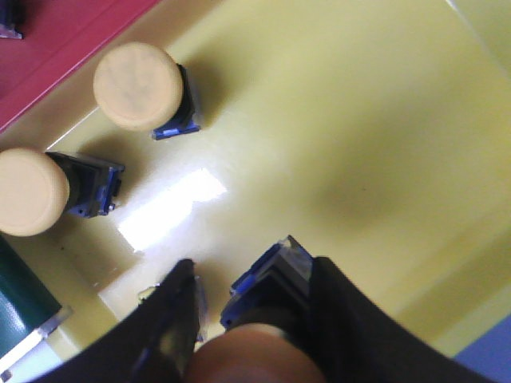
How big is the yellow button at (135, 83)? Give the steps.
Physical span ≈ 3.8 cm
Edge pixels: (106, 54), (170, 118)
Span in pixels = sqrt((170 - 106)^2 + (118 - 54)^2) = 91 px
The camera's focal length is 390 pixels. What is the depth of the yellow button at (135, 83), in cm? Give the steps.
Depth = focal length * physical span / span in pixels = 390 * 3.8 / 91 = 16.3 cm
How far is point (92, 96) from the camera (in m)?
0.24
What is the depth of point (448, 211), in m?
0.24
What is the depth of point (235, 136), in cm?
24.5
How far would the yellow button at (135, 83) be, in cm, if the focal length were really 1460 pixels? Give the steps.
Depth = focal length * physical span / span in pixels = 1460 * 3.8 / 91 = 61.0 cm
